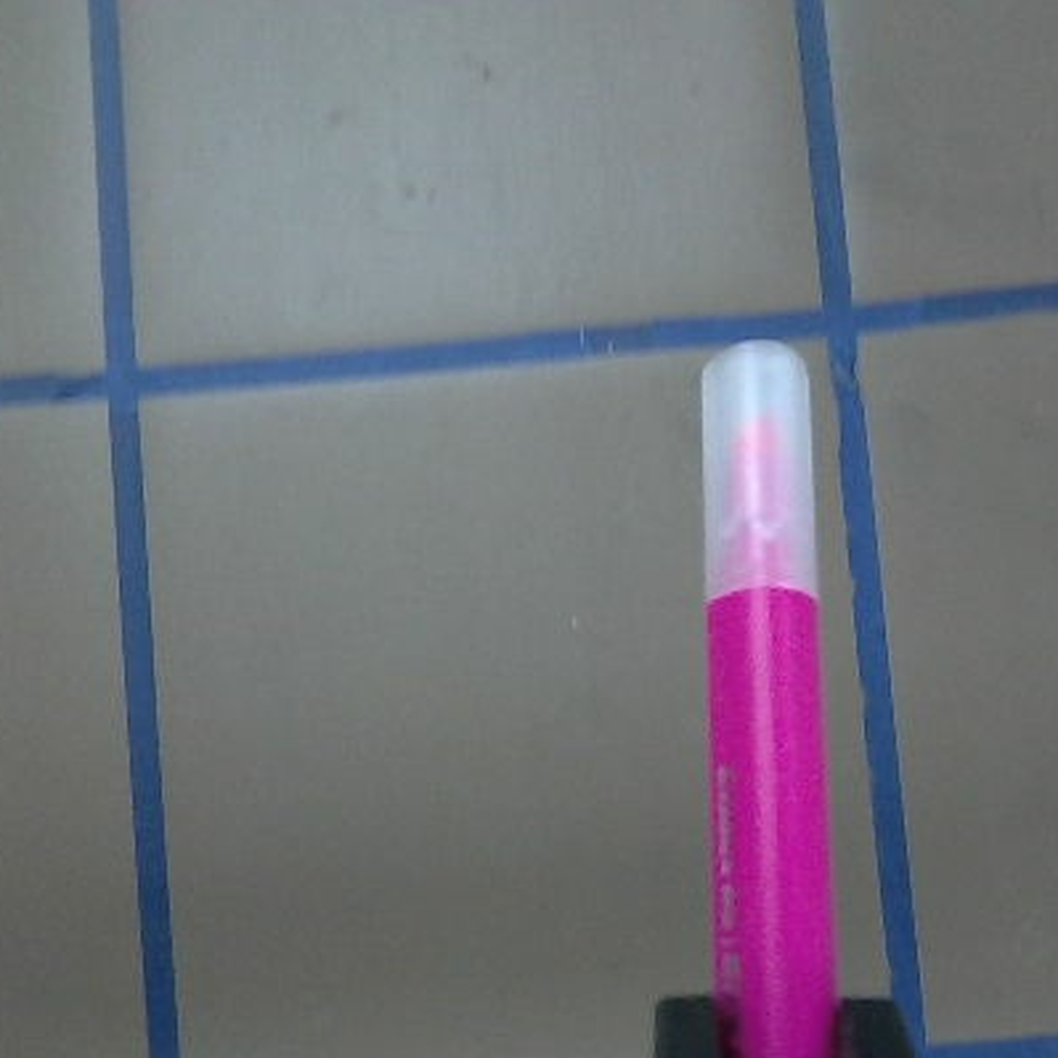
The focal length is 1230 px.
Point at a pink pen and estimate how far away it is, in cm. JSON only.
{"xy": [772, 892], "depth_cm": 15.5}
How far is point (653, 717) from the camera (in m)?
0.401
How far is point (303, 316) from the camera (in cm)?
41.2
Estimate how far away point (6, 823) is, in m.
0.404
